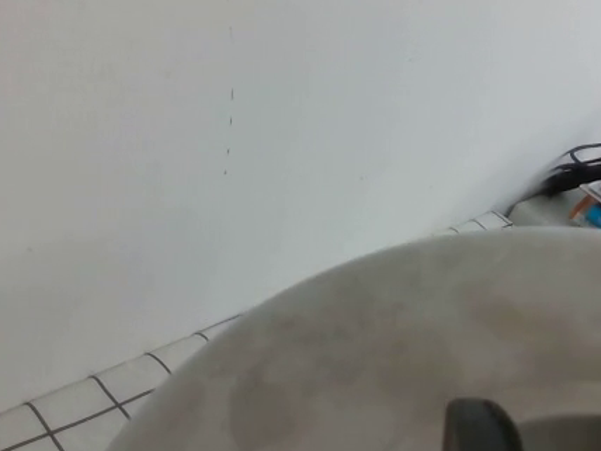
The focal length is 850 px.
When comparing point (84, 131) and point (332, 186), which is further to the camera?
point (332, 186)

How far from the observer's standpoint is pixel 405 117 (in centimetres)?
58.7

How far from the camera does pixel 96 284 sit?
0.482m

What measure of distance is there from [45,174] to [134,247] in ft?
0.313

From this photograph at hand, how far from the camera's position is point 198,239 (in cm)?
51.8

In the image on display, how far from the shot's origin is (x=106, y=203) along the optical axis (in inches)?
17.25

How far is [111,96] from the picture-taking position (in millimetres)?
390

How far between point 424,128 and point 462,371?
1.537ft

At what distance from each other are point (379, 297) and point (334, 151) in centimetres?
38.9

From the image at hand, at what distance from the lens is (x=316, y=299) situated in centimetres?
17.2

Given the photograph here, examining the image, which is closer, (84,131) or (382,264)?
(382,264)

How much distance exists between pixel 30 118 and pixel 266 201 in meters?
0.199

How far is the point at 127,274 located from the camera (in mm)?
495

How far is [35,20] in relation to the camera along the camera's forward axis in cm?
33.4

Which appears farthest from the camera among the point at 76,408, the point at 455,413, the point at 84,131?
the point at 76,408

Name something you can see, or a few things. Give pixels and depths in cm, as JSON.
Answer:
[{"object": "dull dome", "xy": [412, 384], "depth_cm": 16.2}]

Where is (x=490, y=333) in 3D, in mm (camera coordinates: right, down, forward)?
(37, 21, 167)

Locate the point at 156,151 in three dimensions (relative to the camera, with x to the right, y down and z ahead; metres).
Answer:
(-0.074, -0.038, 0.437)
